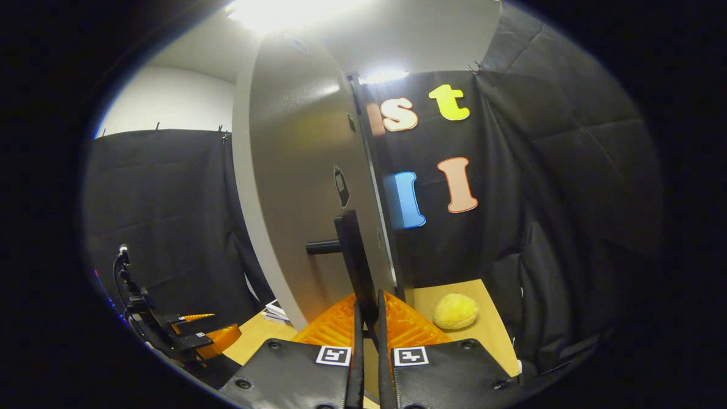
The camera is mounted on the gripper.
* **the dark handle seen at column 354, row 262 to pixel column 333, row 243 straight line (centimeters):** 2.1
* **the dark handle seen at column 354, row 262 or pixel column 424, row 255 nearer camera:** dark handle seen at column 354, row 262
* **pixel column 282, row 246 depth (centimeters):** 10.0
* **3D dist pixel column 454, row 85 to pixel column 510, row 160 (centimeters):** 60.3
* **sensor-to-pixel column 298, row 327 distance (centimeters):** 9.7
